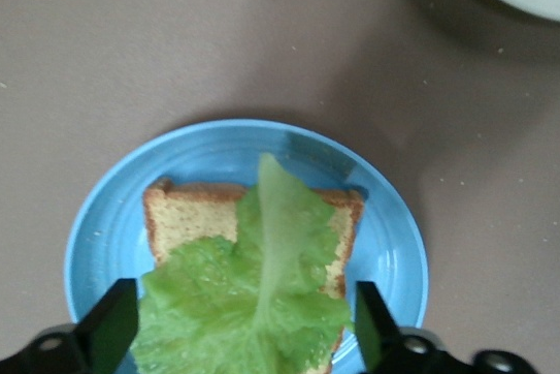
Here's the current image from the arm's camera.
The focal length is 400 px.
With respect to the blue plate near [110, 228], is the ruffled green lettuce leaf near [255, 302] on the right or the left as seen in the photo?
Right

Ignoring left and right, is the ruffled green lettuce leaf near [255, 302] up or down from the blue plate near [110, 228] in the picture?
Down

